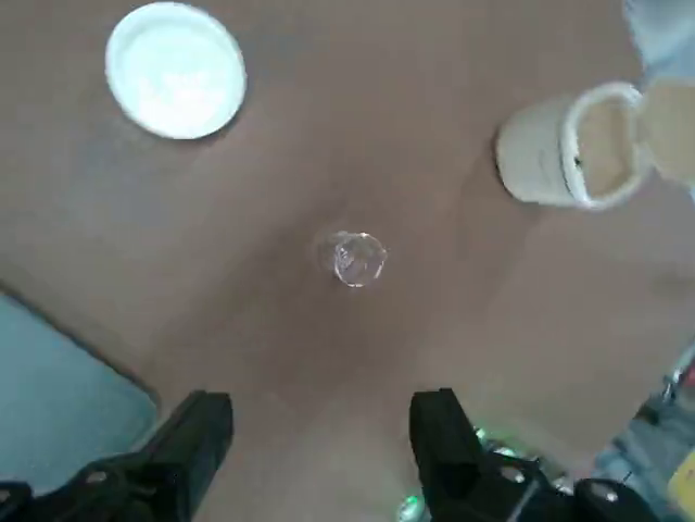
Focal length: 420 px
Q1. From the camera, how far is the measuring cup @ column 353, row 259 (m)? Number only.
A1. 0.537

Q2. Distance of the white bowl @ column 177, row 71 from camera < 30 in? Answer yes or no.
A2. Yes

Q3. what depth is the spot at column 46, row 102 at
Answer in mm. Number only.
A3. 394

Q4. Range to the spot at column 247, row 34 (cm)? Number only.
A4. 44.8

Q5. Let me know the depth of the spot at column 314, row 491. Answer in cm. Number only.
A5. 57.3

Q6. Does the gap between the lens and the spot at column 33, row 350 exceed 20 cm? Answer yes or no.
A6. Yes

